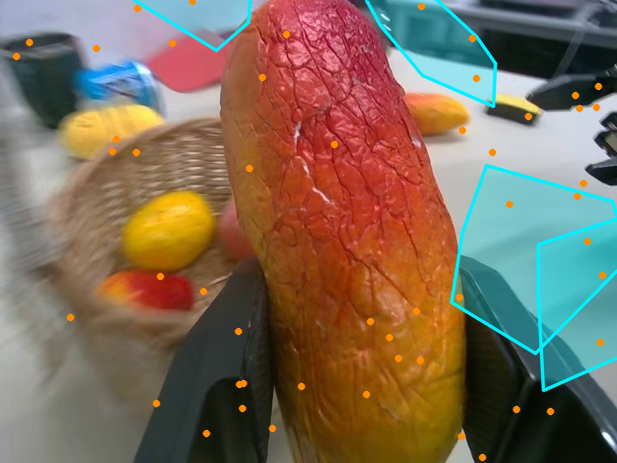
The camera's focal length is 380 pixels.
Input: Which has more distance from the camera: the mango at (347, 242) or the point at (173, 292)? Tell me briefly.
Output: Farther: the point at (173, 292)
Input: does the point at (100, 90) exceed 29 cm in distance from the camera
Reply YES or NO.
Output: YES
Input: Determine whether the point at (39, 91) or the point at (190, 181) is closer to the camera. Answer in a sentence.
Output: The closer one is the point at (190, 181).
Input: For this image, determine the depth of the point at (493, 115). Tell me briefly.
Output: About 53.0 cm from the camera.
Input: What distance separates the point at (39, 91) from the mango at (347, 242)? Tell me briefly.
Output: Just about 49.2 cm.
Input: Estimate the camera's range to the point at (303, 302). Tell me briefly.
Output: Approximately 6.7 cm.
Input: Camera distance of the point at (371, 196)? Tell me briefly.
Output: Close to 6.9 cm.
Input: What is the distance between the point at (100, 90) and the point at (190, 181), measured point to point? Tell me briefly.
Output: Somewhere around 20.6 cm.
